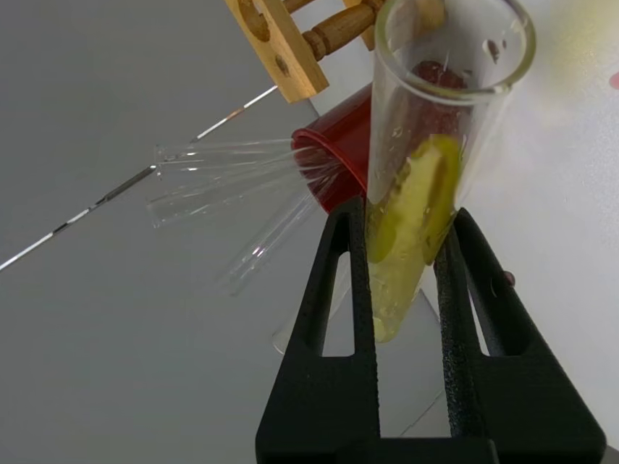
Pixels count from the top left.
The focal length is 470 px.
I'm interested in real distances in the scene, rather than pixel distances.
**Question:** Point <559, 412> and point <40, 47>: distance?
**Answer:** 411 millimetres.

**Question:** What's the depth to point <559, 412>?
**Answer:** 68 millimetres.

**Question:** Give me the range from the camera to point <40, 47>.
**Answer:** 363 millimetres.

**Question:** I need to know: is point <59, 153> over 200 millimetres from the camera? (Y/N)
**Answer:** Y.

